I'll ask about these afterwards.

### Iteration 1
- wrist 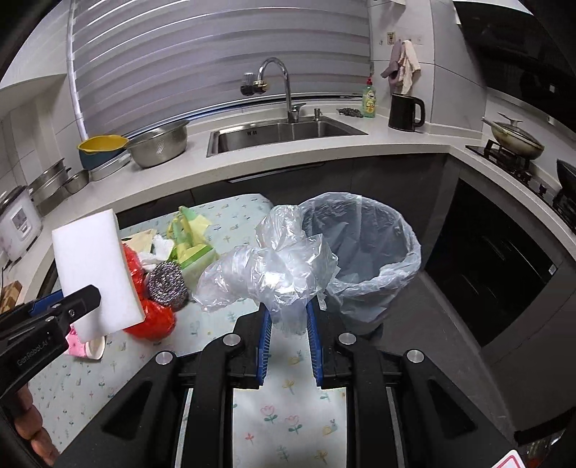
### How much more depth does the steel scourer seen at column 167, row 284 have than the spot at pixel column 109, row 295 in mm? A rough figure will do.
About 166 millimetres


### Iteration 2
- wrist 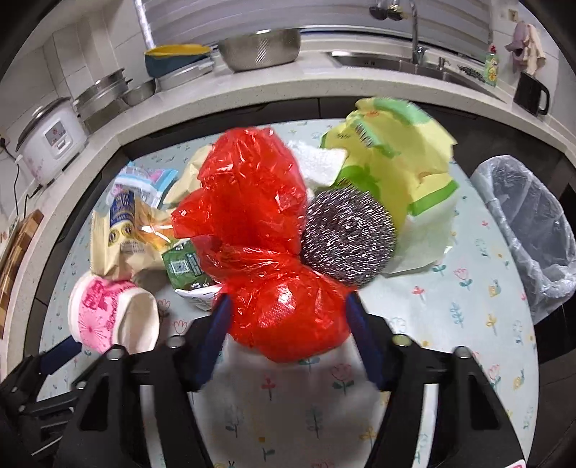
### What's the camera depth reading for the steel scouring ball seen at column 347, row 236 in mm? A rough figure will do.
About 151 millimetres

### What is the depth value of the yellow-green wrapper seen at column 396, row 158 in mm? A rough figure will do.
About 137 millimetres

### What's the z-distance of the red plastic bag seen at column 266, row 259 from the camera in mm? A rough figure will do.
About 119 millimetres

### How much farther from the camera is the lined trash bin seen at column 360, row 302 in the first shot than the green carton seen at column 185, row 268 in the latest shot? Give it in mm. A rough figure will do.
170 millimetres


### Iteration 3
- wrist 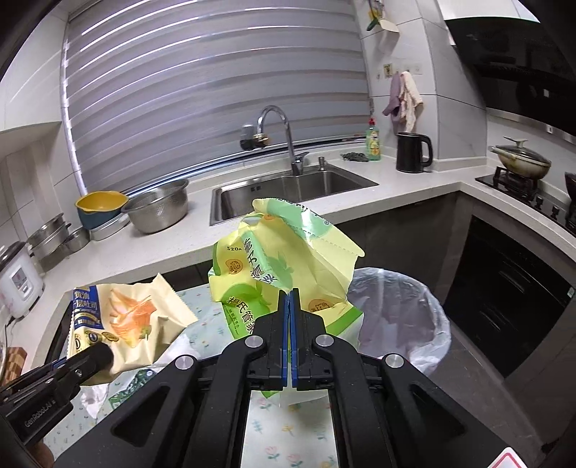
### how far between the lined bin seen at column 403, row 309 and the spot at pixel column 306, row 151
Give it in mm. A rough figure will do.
About 885 millimetres

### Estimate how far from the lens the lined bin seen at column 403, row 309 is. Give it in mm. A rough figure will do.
About 425 millimetres

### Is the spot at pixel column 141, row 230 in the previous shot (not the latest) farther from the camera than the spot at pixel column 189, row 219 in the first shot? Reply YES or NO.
NO


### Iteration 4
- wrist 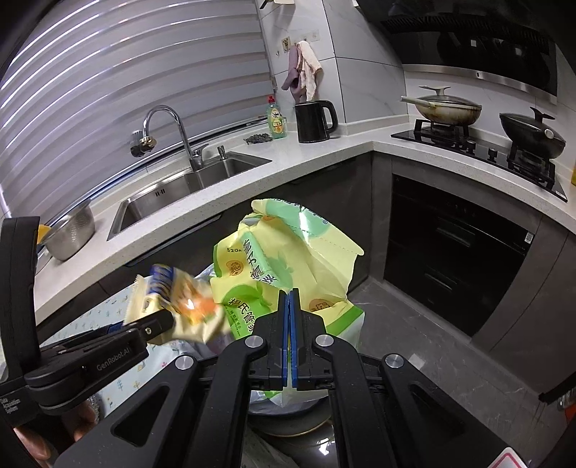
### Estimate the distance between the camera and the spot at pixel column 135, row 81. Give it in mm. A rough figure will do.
About 632 millimetres


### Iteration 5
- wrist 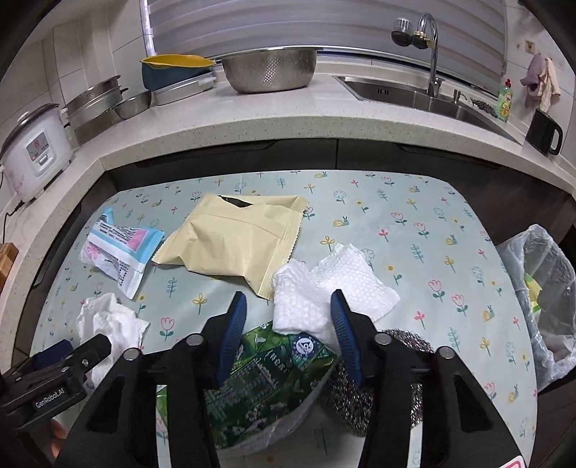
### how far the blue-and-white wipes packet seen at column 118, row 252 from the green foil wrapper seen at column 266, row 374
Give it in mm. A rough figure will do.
About 190 millimetres

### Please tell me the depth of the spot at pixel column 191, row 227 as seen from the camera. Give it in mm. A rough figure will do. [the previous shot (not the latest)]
About 516 millimetres

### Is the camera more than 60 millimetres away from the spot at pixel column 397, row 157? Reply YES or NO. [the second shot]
YES

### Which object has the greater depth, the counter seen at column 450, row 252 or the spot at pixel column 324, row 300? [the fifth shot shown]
The counter seen at column 450, row 252

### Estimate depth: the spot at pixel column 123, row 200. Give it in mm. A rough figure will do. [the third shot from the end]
About 831 millimetres

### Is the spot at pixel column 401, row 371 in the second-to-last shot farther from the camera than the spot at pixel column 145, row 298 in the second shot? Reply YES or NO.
NO

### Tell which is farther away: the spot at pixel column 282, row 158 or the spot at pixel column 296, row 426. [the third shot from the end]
The spot at pixel column 282, row 158

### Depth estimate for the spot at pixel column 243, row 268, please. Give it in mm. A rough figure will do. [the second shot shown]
About 122 millimetres

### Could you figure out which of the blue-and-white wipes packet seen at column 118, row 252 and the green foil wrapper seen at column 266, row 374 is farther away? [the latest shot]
The blue-and-white wipes packet

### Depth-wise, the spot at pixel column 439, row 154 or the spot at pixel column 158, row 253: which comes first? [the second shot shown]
The spot at pixel column 439, row 154

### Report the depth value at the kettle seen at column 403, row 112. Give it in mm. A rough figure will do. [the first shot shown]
About 745 millimetres

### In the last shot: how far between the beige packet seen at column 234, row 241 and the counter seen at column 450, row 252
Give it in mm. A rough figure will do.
About 225 millimetres

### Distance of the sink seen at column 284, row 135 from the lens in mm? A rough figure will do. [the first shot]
About 990 millimetres

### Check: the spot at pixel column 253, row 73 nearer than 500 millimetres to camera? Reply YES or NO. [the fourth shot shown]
NO

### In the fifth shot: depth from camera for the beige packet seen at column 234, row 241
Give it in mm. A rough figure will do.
About 186 millimetres

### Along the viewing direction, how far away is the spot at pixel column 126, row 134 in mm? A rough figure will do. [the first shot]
About 830 millimetres

